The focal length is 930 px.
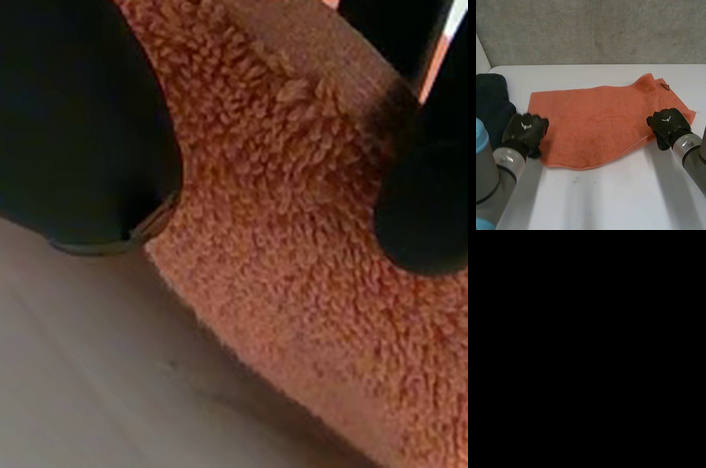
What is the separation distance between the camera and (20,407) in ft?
0.57

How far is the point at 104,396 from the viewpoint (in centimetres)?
18.8

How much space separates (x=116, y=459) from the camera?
0.18 meters

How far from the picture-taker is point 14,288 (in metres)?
0.20
